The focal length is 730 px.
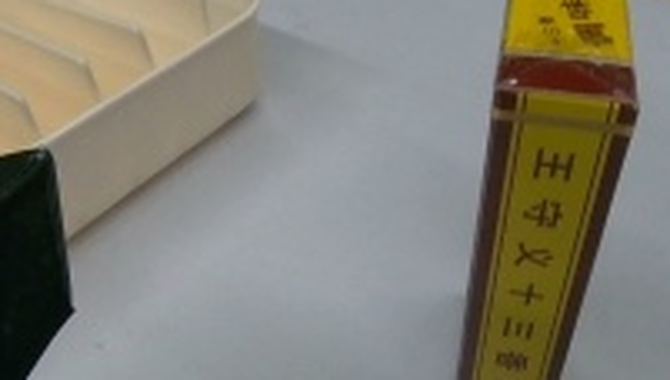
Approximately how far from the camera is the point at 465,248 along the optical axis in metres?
0.259

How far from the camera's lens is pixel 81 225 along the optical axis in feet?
0.864

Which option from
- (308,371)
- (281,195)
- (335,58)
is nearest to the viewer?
(308,371)

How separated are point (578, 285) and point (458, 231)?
12.0 centimetres

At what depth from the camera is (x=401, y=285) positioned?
24.8 centimetres

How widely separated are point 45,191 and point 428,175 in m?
0.216

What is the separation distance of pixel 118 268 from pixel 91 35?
3.46 inches

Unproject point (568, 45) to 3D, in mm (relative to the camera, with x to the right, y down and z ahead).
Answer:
(42, -26, 127)

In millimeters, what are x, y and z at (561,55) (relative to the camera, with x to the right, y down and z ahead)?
(40, -24, 125)

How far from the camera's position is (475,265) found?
0.149m

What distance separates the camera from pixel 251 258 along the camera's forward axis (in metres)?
0.259

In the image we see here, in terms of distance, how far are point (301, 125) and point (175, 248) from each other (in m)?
0.083

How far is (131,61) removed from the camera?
26.5 centimetres

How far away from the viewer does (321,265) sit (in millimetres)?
256

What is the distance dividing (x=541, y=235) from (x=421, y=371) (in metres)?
0.097

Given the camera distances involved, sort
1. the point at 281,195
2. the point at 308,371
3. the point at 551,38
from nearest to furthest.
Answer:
the point at 551,38
the point at 308,371
the point at 281,195

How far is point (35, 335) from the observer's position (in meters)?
0.083

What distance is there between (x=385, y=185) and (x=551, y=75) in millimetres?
166

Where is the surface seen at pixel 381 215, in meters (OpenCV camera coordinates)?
(0.018, 0.009, 0.272)

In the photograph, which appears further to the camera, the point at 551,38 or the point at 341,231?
the point at 341,231

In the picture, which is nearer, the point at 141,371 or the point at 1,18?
the point at 141,371

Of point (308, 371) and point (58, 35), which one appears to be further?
point (58, 35)

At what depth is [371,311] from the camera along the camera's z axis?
0.240 meters
